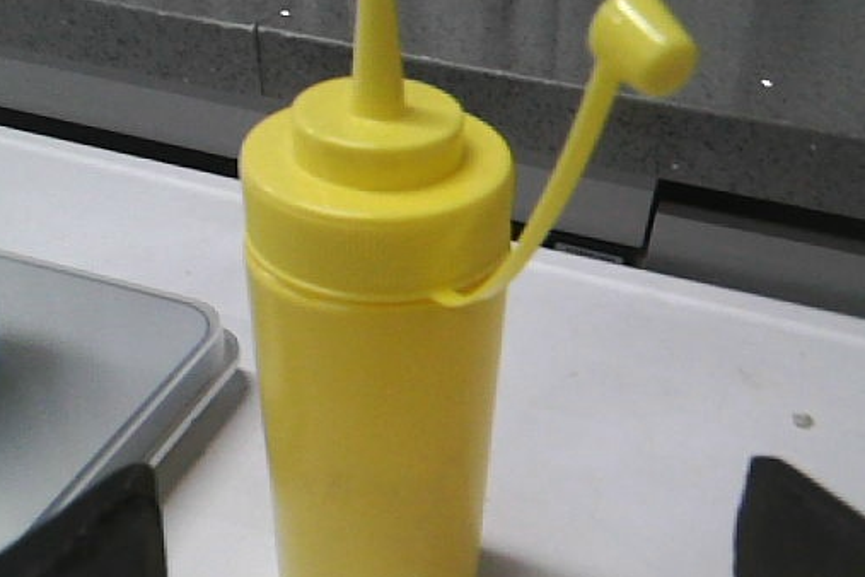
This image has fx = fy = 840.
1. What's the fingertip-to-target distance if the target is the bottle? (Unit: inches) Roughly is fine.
3 in
